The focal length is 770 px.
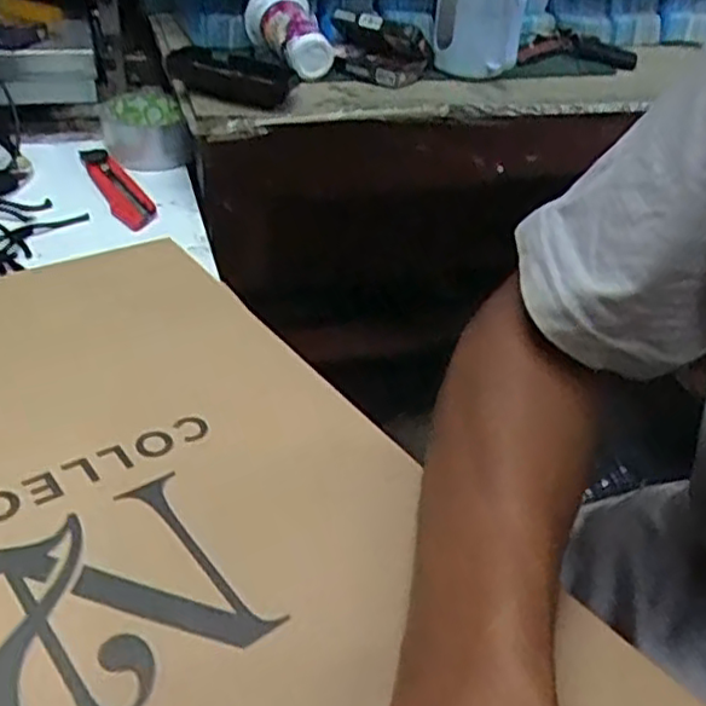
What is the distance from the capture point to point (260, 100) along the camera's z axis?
2.174ft

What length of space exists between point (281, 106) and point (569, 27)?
0.44m

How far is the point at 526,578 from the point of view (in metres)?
0.27

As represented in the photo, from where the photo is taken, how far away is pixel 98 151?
76.2cm

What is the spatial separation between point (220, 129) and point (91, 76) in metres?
0.23

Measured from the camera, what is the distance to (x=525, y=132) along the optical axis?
2.469 feet

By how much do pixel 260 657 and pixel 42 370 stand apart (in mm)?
233

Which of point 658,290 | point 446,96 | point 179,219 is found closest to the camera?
point 658,290

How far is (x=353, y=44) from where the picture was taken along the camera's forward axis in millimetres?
771

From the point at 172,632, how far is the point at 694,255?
0.855 ft

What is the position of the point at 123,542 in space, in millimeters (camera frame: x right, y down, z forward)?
(-101, 83, 347)

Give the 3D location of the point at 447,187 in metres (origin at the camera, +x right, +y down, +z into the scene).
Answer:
(0.092, -0.159, 0.738)

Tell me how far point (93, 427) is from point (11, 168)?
351mm

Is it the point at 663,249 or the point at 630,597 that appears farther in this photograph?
the point at 630,597

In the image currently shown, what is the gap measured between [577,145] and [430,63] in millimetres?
174

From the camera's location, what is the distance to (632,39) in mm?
942

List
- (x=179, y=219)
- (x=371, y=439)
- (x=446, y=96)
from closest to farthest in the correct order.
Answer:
1. (x=371, y=439)
2. (x=179, y=219)
3. (x=446, y=96)

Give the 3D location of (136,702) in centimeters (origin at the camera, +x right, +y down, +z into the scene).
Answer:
(-8.1, 13.0, 29.7)

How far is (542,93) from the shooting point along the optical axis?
785 mm

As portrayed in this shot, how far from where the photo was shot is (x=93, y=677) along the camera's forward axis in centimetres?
30.1

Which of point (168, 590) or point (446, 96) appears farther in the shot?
point (446, 96)

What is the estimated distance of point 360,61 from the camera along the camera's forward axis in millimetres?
763

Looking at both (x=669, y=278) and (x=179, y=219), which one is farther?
(x=179, y=219)
